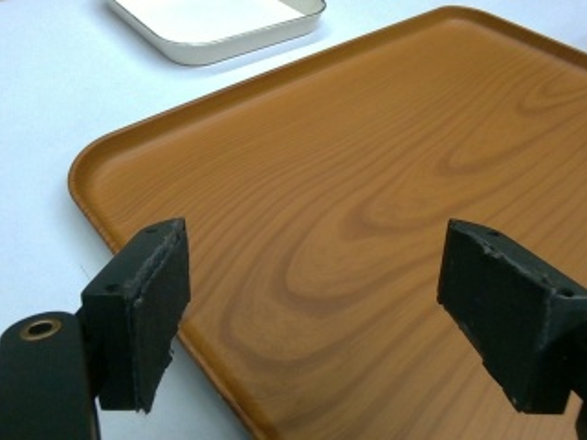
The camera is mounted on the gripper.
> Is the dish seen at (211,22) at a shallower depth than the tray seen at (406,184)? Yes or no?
no
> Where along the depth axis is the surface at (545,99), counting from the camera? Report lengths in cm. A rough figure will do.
about 30 centimetres
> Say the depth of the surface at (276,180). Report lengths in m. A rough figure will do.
about 0.21 metres
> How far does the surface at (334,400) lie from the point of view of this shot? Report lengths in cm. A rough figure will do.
about 14 centimetres
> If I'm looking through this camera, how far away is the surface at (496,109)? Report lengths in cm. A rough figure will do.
about 28 centimetres
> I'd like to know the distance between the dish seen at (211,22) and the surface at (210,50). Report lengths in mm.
about 73 millimetres
